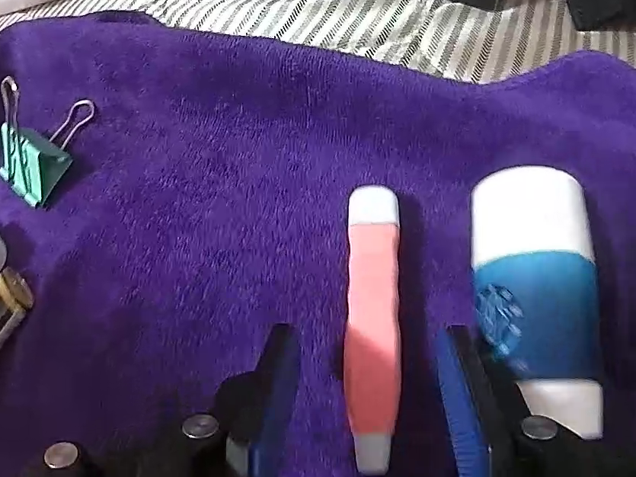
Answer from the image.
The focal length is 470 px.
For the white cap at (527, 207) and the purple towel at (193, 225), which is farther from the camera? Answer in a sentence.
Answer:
The purple towel is deeper.
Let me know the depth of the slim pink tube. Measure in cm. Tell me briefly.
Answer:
13.1 centimeters from the camera.
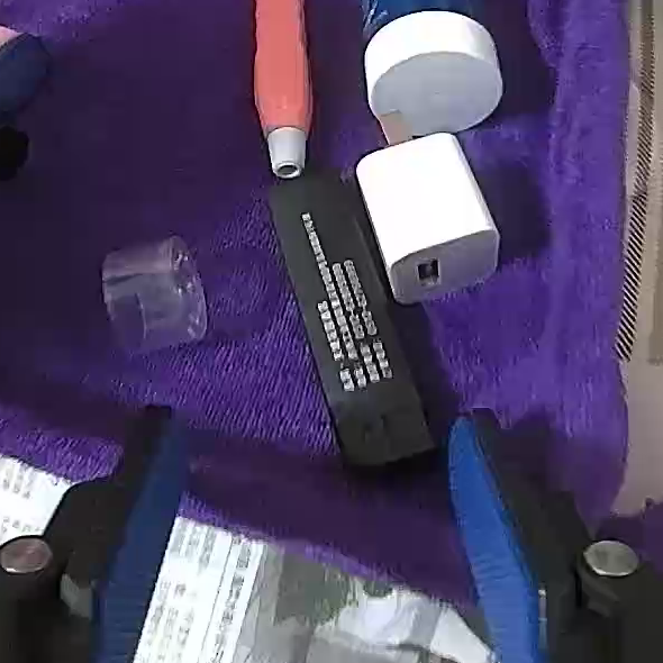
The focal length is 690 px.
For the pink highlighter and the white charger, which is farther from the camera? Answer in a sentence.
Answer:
The pink highlighter is deeper.
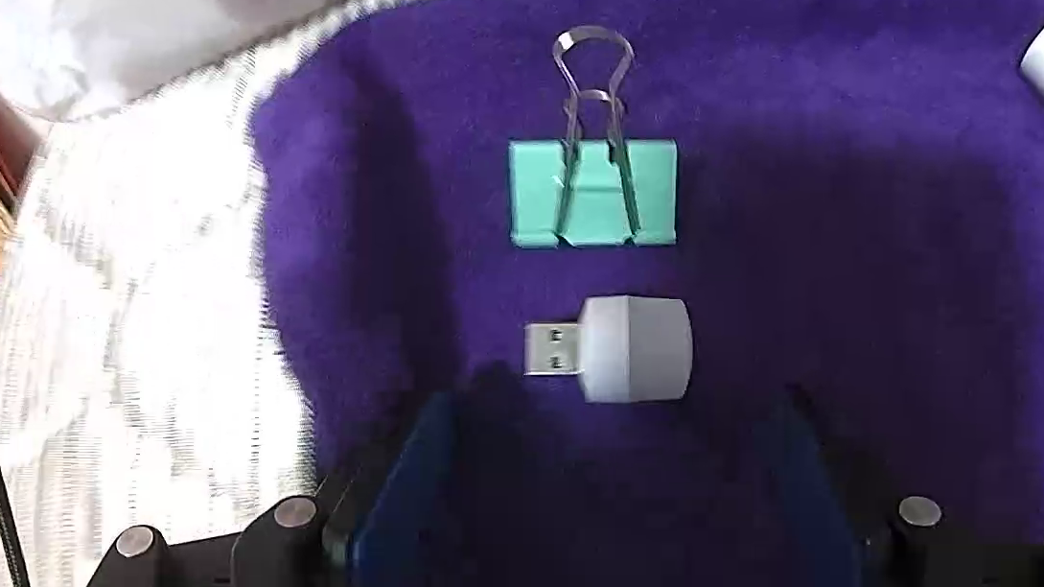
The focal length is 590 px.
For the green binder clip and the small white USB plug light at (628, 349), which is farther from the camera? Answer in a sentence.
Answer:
The green binder clip is deeper.
